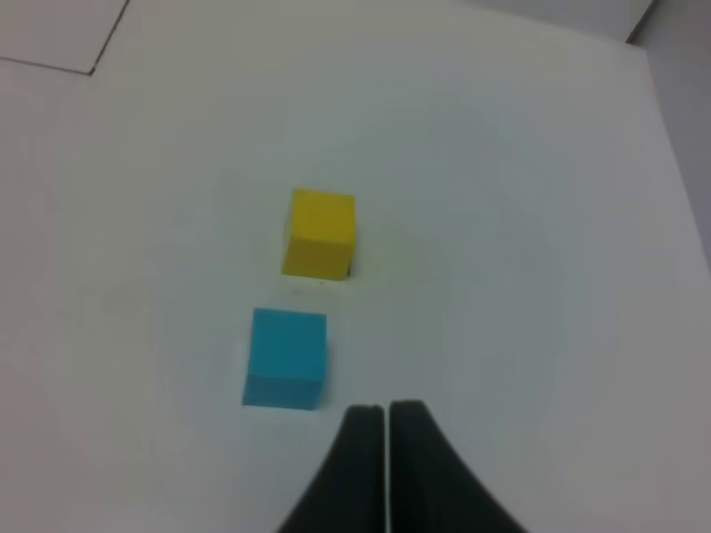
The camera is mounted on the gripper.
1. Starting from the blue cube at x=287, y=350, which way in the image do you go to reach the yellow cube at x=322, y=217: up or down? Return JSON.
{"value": "up"}
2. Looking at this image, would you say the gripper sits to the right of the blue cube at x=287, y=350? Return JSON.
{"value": true}
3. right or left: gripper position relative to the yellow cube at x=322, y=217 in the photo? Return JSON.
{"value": "right"}
